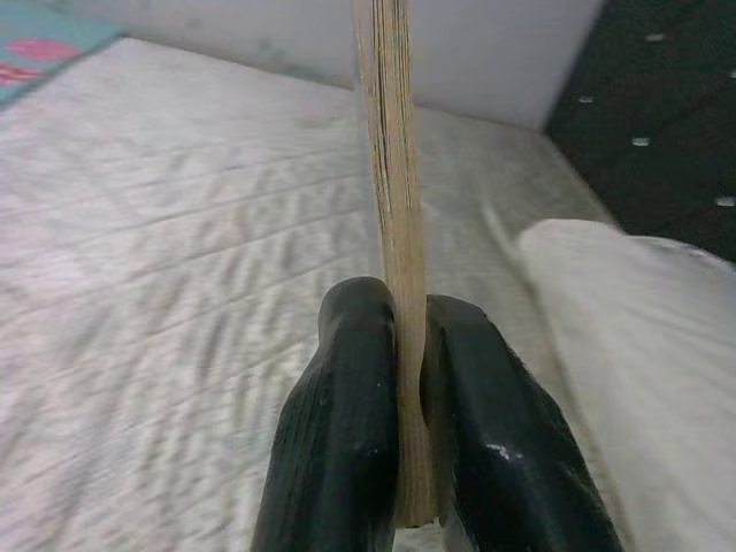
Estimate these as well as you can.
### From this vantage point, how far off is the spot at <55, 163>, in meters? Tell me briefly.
The distance from the camera to the spot at <55, 163> is 0.727 m.

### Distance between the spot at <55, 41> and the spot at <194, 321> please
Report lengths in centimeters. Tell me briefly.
Between the spot at <55, 41> and the spot at <194, 321>, the distance is 91.4 cm.

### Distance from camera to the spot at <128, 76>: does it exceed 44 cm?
yes

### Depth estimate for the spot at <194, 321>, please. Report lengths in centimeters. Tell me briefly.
From the viewpoint of this photo, the spot at <194, 321> is 55.3 cm away.

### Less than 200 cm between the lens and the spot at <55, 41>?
yes

